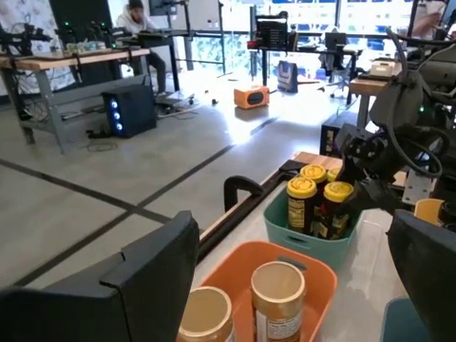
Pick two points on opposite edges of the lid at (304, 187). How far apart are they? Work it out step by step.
True size ≈ 4.8 cm
Edges: (287, 187), (315, 187)
Size in the image = 315 - 287 = 28 px
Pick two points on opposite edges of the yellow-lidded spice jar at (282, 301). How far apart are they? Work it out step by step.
True size ≈ 5.3 cm
Edges: (253, 301), (303, 301)
Size in the image = 303 - 253 = 50 px
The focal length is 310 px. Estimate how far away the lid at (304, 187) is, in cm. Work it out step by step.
Distance = focal length * true size / size in the image = 310 * 4.8 / 28 = 53.1 cm
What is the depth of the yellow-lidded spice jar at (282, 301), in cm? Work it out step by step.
Distance = focal length * true size / size in the image = 310 * 5.3 / 50 = 32.9 cm
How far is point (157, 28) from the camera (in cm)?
427.7
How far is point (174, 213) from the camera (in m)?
2.10
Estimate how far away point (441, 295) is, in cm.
7.9
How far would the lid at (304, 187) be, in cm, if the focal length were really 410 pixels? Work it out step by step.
Distance = focal length * true size / size in the image = 410 * 4.8 / 28 = 70.3 cm
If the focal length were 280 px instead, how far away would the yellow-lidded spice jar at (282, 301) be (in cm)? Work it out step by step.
Distance = focal length * true size / size in the image = 280 * 5.3 / 50 = 29.7 cm
